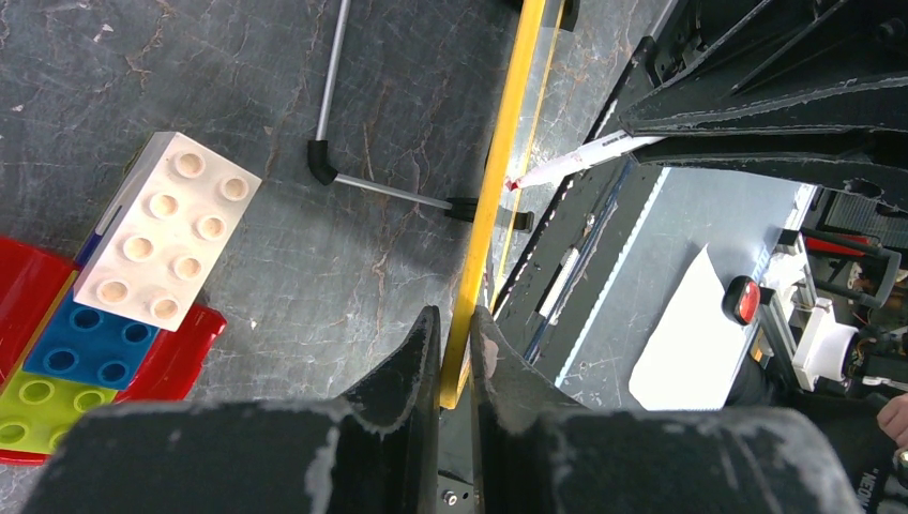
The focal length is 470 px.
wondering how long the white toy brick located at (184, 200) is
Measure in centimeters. 6.3 centimetres
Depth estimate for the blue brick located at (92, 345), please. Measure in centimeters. 16.4 centimetres
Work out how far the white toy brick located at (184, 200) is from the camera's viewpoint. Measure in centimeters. 15.8 centimetres
